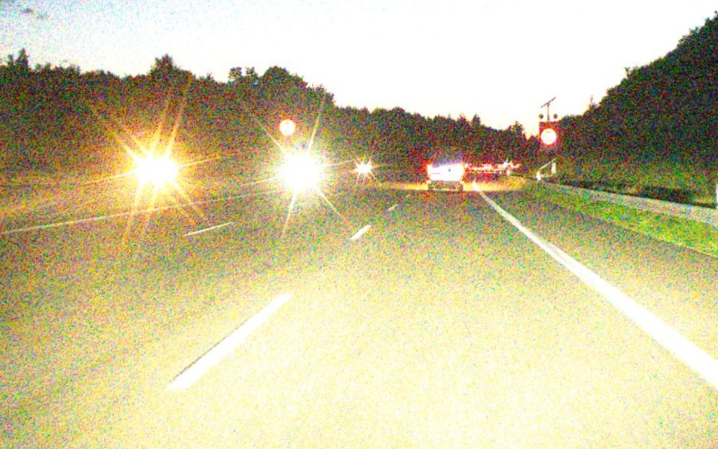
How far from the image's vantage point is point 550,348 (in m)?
10.9

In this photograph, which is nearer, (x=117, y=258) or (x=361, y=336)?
(x=361, y=336)

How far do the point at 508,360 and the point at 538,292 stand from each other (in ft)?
18.0

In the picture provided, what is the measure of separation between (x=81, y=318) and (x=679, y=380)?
20.2ft

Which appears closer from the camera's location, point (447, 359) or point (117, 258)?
point (447, 359)

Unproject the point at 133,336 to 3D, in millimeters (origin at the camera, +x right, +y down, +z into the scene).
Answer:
(-1957, 929, 11601)

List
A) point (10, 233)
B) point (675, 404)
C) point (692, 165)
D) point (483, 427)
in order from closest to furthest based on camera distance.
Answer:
point (483, 427)
point (675, 404)
point (10, 233)
point (692, 165)

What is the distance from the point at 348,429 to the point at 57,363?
337 cm

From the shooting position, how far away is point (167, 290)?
15.8 m

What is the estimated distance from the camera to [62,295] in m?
15.0

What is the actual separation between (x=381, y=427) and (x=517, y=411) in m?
0.94

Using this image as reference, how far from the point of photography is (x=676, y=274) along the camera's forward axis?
18.4 m

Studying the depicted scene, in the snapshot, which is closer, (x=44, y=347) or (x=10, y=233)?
(x=44, y=347)

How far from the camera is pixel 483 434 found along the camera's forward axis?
738 centimetres

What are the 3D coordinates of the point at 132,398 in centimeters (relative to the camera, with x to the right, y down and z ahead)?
(-146, 107, 864)

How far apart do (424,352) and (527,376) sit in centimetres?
144

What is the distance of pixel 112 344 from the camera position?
1114 centimetres

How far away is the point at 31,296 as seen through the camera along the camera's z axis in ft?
48.9

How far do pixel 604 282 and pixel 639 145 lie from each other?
61651mm

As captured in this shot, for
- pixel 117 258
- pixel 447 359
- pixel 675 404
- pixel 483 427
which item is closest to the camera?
pixel 483 427

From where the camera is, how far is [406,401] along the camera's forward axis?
854 centimetres

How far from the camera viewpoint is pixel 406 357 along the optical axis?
33.9 feet

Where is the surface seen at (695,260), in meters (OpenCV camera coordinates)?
(5.54, 0.58, 21.13)
